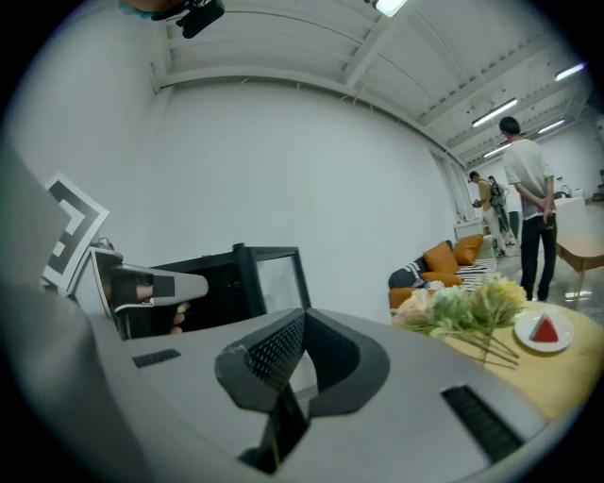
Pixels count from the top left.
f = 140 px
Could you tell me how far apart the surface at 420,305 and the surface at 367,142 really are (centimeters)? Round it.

159 cm

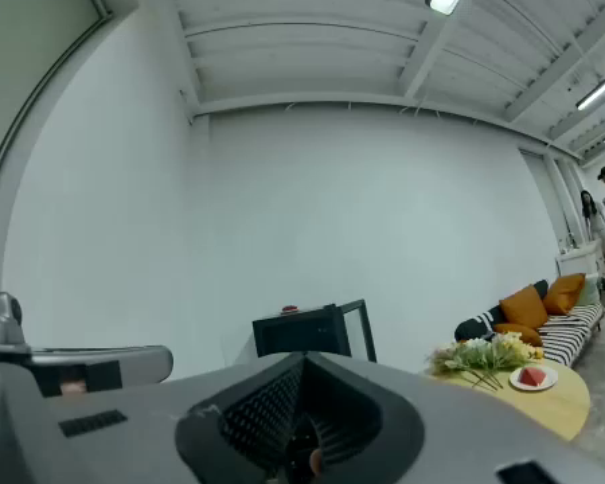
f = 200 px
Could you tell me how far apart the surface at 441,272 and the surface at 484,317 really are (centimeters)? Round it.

53 cm

